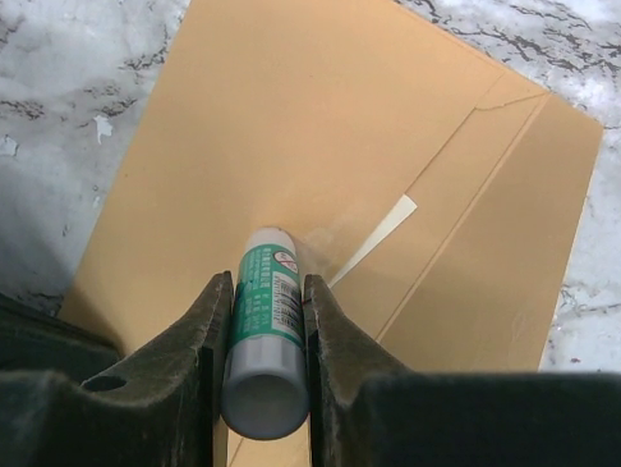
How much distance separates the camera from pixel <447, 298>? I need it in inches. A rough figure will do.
7 in.
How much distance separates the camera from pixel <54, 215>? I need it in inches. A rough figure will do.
7 in.
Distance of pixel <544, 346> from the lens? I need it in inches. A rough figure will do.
7 in.
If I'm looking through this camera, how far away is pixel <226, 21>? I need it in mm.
157 mm.
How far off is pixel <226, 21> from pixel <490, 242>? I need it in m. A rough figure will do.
0.11 m.
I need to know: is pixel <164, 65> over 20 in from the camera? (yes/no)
No.
